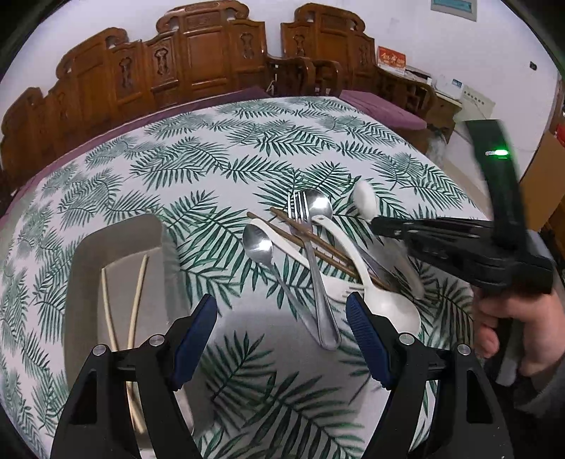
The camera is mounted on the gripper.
Q1. Tell me the distance from the viewpoint to the long white plastic spoon seen at (385, 307). A rough figure will do.
A1. 18 centimeters.

Q2. Can you tell how far the larger steel spoon seen at (317, 208) is from the camera? A rough figure will do.
A2. 25 centimeters.

Q3. How much distance separates the camera from the small shiny steel spoon seen at (259, 243)? A rough figure will do.
A3. 23 centimeters.

Q4. Which has more distance from the camera: pixel (295, 322) or the steel fork seen at (300, 211)?
A4. The steel fork seen at (300, 211).

Q5. Pixel (196, 395) is how far from the camera? A rough figure will do.
A5. 12 centimeters.

Q6. Which is closest to the camera between pixel (383, 309) and pixel (396, 174)?
A6. Pixel (383, 309).

